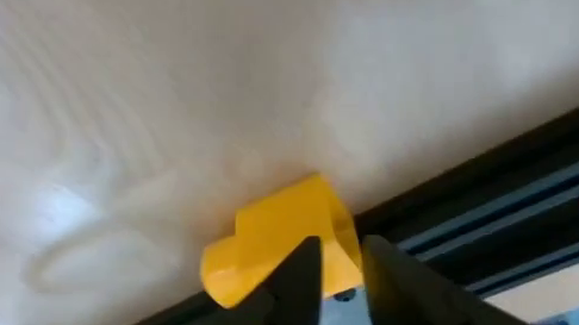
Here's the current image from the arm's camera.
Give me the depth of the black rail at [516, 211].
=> Around 13.2 centimeters.
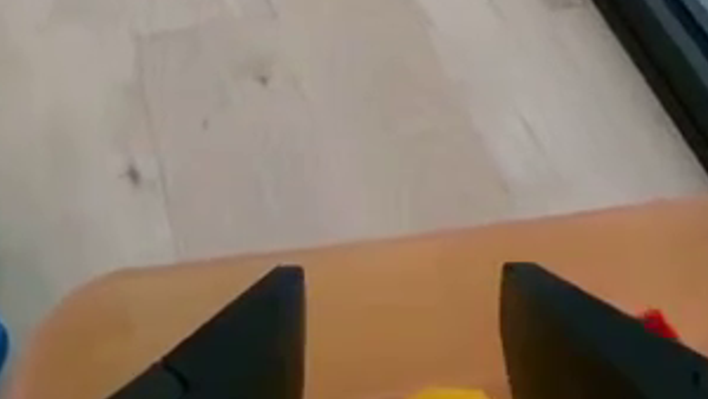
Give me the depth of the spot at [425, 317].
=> Around 14.9 centimeters.
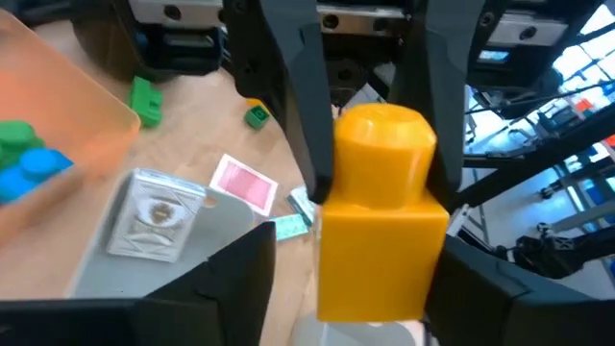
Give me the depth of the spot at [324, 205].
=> Around 7.9 centimeters.
